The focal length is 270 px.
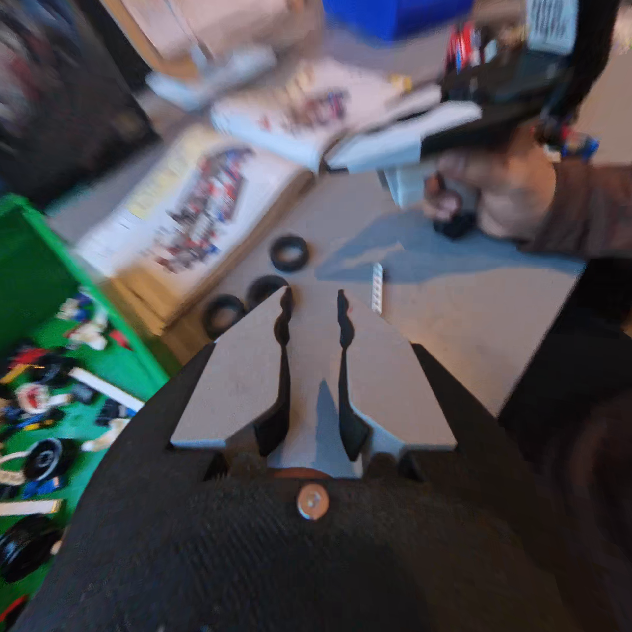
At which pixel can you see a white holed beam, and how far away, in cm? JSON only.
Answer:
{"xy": [377, 287], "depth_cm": 25.7}

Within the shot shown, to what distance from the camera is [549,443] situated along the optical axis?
250 mm

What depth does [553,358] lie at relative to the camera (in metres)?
0.291

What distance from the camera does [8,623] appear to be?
17.2 centimetres

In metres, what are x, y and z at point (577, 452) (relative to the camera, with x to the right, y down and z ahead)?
(0.215, 0.112, 0.218)

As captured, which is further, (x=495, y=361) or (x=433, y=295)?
(x=433, y=295)

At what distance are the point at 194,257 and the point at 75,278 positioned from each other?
0.426 feet

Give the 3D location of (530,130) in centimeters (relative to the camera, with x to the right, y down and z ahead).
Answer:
(16.7, -14.5, 20.7)

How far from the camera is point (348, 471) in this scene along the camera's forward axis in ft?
0.641

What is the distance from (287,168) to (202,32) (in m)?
0.294

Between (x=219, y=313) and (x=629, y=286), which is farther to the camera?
(x=629, y=286)

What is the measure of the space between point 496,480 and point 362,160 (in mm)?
195

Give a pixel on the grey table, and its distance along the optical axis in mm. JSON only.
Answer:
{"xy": [461, 325], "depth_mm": 236}

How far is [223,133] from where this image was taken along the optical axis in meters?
0.392

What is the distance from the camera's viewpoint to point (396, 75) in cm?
44.3

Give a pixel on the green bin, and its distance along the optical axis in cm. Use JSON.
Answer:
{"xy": [27, 273], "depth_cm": 25.9}

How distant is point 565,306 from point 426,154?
12.13 inches

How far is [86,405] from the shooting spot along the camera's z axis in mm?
240

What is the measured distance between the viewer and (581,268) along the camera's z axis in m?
0.247

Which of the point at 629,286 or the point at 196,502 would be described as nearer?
the point at 196,502
